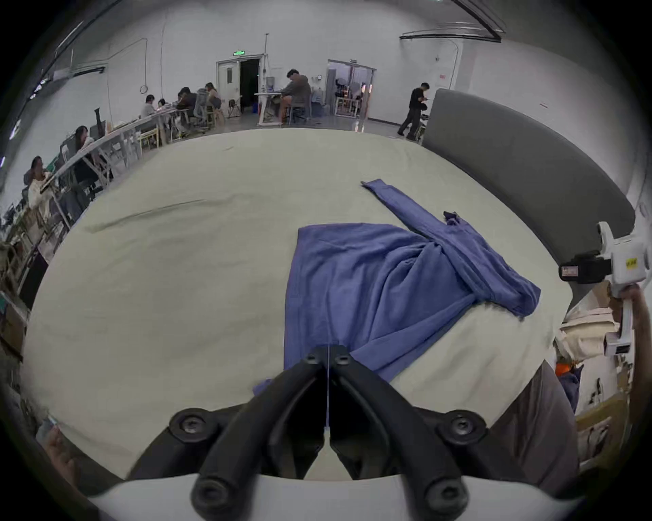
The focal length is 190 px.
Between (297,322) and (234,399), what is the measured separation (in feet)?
0.389

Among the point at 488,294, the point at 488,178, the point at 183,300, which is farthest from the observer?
the point at 488,178

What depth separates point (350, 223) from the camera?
35.8 cm

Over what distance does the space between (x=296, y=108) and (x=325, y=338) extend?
4609 millimetres

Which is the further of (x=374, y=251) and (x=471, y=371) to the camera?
(x=374, y=251)

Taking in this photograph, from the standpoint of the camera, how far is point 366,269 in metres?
0.286

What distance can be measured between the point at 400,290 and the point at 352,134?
1133mm

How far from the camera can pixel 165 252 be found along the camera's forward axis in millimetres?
270

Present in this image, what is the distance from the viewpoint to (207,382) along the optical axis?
0.161m

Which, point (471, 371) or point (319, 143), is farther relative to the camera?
point (319, 143)

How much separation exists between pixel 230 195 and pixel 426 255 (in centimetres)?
43.7

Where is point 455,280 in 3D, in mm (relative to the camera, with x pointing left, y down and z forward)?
(-222, 33, 286)

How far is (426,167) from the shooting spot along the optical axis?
0.754m

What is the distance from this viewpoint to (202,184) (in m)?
0.437

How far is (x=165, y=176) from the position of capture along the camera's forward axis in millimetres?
481

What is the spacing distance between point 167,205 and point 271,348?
17.43 inches

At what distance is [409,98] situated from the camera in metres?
5.247

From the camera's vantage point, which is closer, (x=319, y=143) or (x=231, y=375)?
(x=231, y=375)

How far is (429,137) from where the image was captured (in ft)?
3.655

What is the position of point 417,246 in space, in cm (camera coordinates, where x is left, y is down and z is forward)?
(-16.6, -2.7, 32.9)

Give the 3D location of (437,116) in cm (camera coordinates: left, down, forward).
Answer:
(-79.2, -102.5, 96.9)

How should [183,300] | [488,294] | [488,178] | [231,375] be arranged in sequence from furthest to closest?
1. [488,178]
2. [488,294]
3. [183,300]
4. [231,375]

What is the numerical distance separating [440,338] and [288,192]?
16.45 inches
